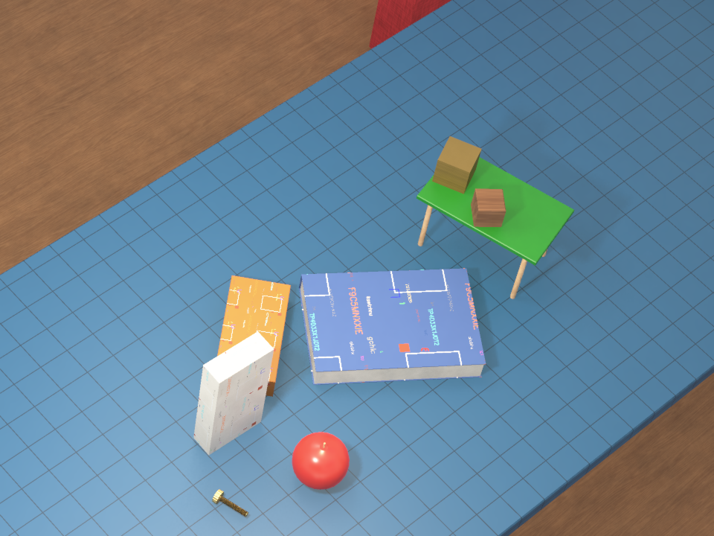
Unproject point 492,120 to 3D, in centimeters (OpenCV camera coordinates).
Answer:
(21.2, -22.9, 325.5)

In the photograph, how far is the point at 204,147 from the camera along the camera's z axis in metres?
3.998

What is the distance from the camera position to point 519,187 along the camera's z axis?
303.4 centimetres

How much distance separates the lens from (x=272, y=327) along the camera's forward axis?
292.6 centimetres

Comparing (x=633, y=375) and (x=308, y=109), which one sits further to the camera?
(x=308, y=109)

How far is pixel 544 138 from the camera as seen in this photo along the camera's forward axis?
127.83 inches

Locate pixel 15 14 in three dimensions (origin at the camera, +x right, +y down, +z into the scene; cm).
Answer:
(-67.5, -50.1, 413.1)

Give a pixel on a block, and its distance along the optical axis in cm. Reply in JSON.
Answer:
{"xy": [457, 164], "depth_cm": 297.9}

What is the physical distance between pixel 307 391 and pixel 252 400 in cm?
13.3

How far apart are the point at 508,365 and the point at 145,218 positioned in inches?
22.48

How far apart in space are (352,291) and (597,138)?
52.6cm

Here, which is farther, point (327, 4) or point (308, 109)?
point (327, 4)

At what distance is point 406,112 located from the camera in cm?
324.1

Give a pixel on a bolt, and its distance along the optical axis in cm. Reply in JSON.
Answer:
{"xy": [227, 502], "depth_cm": 278.5}

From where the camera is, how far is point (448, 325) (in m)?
2.973

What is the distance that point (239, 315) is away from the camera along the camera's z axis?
9.618 ft

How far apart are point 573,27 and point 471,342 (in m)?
0.685

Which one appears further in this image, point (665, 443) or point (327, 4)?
point (327, 4)

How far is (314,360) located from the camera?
2.909 meters
